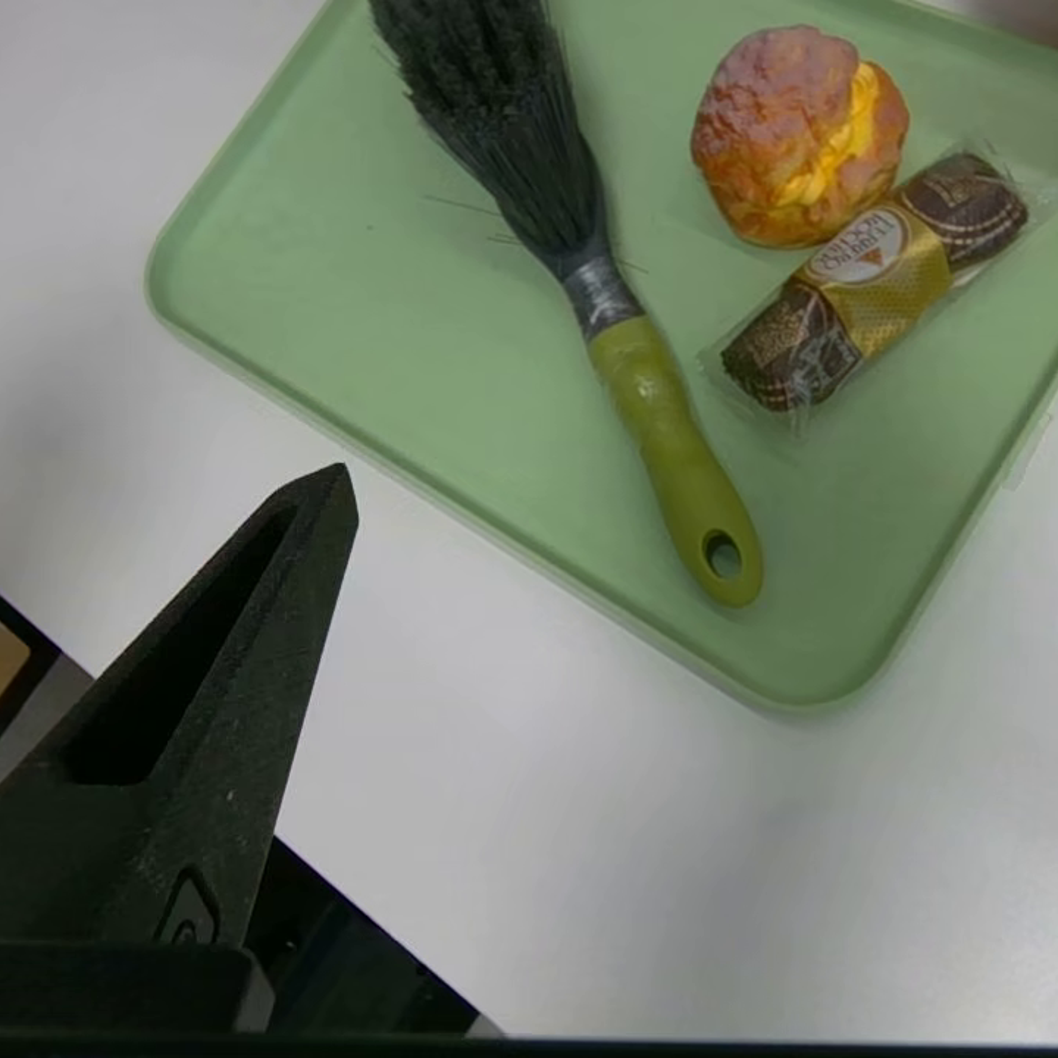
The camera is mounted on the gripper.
Operator: Planning a pinch grasp on the chocolate snack at <851, 303>: how wide is it? Give it in centimeters. Digits only.
Robot: 4.1
Operator: Before I go further, how long is the chocolate snack at <851, 303>? Give it in centimeters. Digits only.
Robot: 11.3
Operator: Depth of the brush at <479, 53> from the viewer? Give it in centimeters. Digits only.
Robot: 33.5
Operator: Estimate depth: the chocolate snack at <851, 303>. Give it in centimeters. Digits only.
Robot: 32.6
Operator: Based on this photo, what's the distance between the chocolate snack at <851, 303> and the tray at <348, 281>? Give it in centimeters. Digits only.
Robot: 22.5
